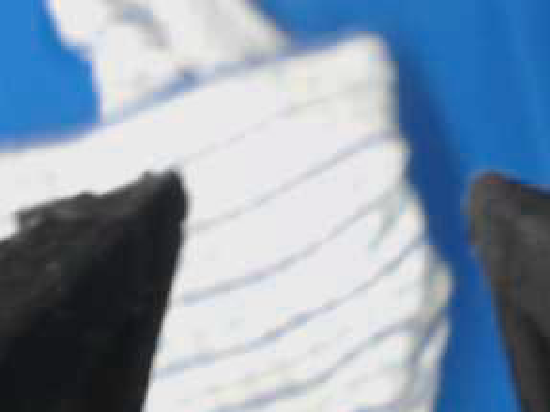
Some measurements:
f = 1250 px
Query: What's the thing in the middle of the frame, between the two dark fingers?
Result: It's a piece of white fabric with thin bluish-grey stripes.
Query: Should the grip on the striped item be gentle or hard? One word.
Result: Gentle
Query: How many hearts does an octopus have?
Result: An octopus has three hearts.
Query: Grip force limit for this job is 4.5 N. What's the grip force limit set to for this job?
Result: The grip force limit is 4.5 N.
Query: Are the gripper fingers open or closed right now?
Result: The gripper fingers are open, with a wide gap between them.
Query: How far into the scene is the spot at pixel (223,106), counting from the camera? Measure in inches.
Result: Roughly 17.8 inches
